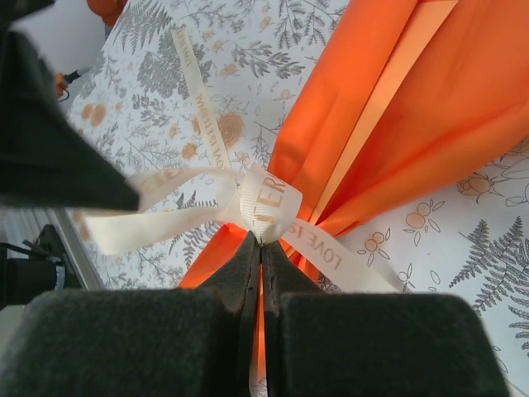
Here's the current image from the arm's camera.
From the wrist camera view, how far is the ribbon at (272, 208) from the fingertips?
28 millimetres.
